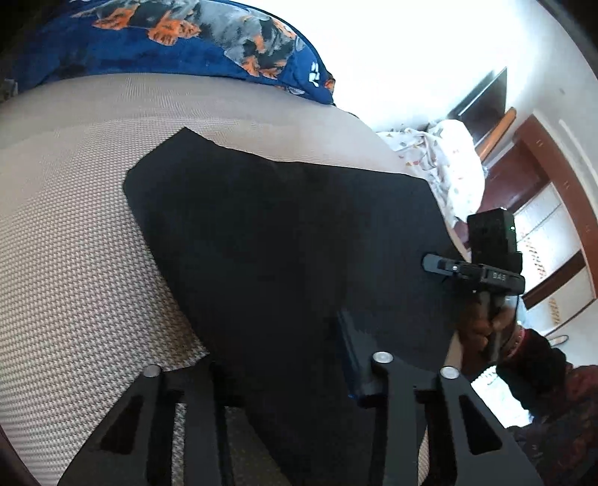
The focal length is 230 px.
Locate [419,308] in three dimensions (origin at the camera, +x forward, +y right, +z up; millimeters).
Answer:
(183, 108, -50)

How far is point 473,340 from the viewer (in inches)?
8.91

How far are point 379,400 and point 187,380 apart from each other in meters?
0.070

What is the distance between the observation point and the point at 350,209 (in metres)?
0.193

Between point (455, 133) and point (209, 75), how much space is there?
1.149m

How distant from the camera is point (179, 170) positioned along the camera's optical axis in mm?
133

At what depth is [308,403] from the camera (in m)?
0.101

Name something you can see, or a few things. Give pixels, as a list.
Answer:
- bed (75, 243)

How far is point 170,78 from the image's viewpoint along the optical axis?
0.223 m

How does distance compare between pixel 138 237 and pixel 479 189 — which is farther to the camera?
pixel 479 189

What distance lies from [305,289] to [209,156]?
117 millimetres

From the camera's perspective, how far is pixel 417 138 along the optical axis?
2.927ft

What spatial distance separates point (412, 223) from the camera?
220 millimetres

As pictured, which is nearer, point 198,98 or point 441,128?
point 198,98

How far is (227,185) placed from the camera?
0.145 m

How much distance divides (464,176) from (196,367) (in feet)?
3.825

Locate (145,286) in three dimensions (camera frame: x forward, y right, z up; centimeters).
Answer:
(10.0, -8.0, -1.7)
